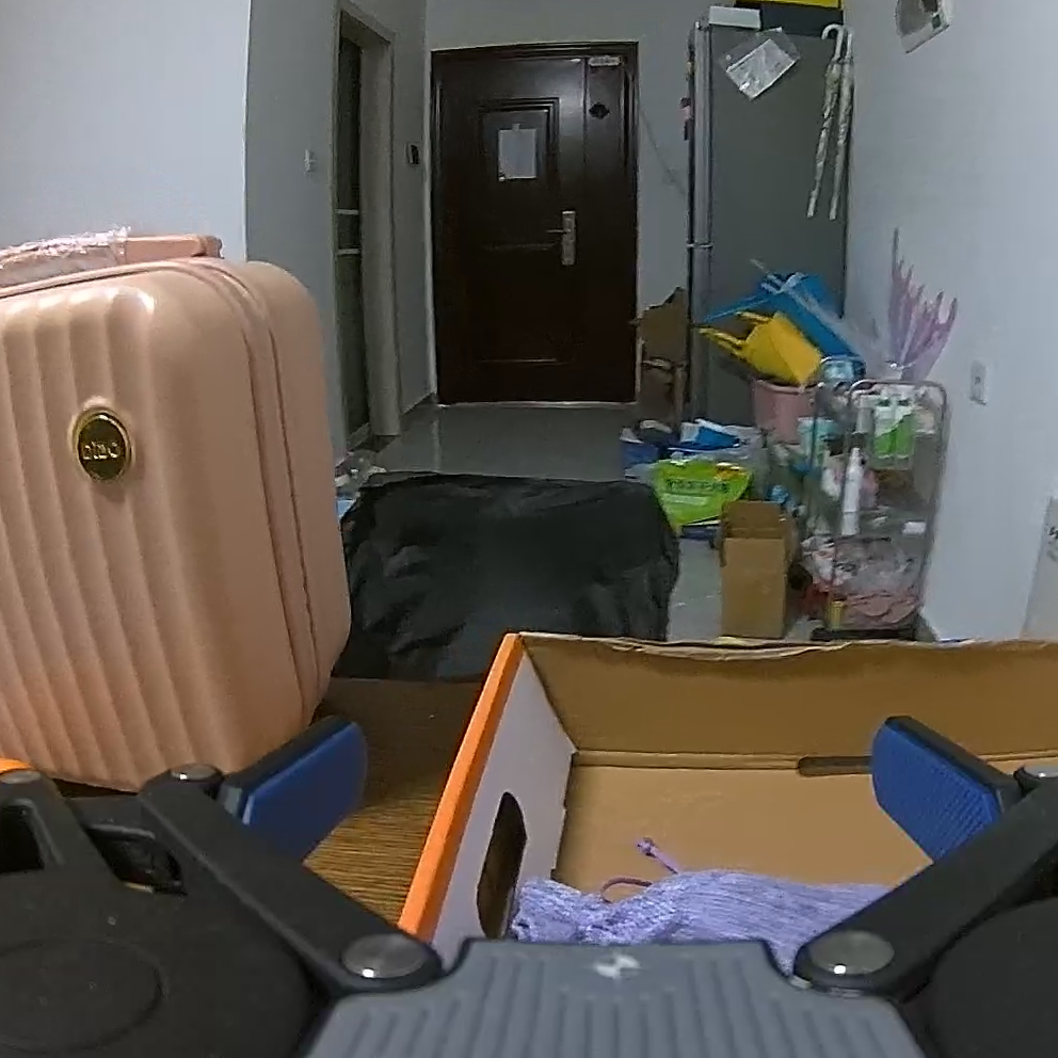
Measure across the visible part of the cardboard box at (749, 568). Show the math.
Physical span ≈ 16.7 cm
Edges: (721, 567), (787, 571)
Apparent span = √((787 - 721)² + (571 - 567)²) = 66 px
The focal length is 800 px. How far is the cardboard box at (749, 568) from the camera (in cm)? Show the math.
Distance from the camera = focal length × physical span / apparent span = 800 × 16.7 / 66 = 202.4 cm
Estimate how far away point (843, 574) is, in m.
1.971
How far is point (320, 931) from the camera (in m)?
0.062
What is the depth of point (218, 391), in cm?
26.2
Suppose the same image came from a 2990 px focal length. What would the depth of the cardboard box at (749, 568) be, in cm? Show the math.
Distance from the camera = focal length × physical span / apparent span = 2990 × 16.7 / 66 = 756.6 cm
